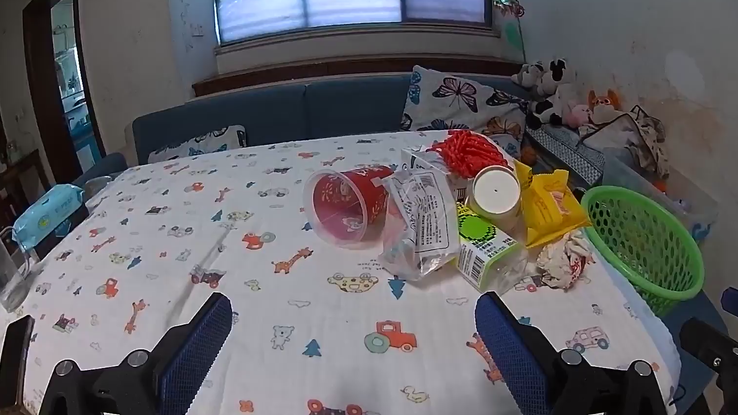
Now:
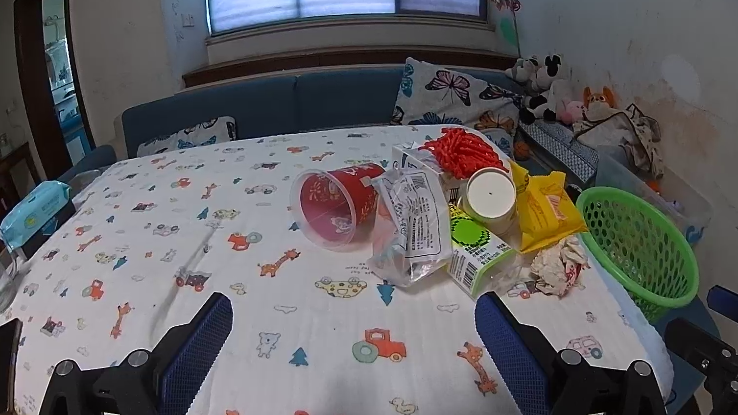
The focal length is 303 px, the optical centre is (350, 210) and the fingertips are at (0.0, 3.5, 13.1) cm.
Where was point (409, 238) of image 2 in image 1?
[418, 234]
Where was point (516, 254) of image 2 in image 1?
[522, 248]
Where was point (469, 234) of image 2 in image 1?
[476, 230]
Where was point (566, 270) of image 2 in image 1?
[571, 263]
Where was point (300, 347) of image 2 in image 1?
[313, 339]
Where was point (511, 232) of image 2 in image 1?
[518, 229]
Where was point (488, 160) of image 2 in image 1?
[493, 160]
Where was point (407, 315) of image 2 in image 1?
[417, 308]
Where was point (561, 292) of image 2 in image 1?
[567, 285]
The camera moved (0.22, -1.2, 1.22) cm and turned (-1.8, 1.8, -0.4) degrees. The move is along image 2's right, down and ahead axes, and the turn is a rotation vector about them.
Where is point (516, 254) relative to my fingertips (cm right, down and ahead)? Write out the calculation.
In image 1: (522, 248)
Lens distortion: significant, but it mostly cancels in the depth
With the camera's turn undone = (522, 248) rotated by (1.8, -1.8, 0.4) degrees = (509, 239)
Shift in y = 239 - 254 = -15 px
Pixels from centre = 239 - 210 = 29 px
Depth = (focal length · move down - pixels from centre · move ahead) / shift = (303 · (-1.2) - 29 · 1.22) / (-15) = (-363.6 - 35.38) / (-15) = -398.98 / (-15) = 26.6 cm
Right of the camera ≈ 16.5 cm
Down from the camera ≈ 4.4 cm
From the fingertips = (right, down, depth) - fingertips = (16.5, 4.4, 26.6) - (0.0, 3.5, 13.1) = (16.5, 0.9, 13.5) cm
Between the fingers? no
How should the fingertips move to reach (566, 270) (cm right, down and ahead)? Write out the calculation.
In image 1: (571, 263)
Lens distortion: too large to triangulate
Depth ≈ 23.4 cm
Right of the camera ≈ 20.9 cm
Down from the camera ≈ 5.8 cm
From the fingertips = (right, down, depth) - fingertips = (20.9, 5.8, 23.4) - (0.0, 3.5, 13.1) = (20.9, 2.3, 10.3) cm
Between the fingers? no
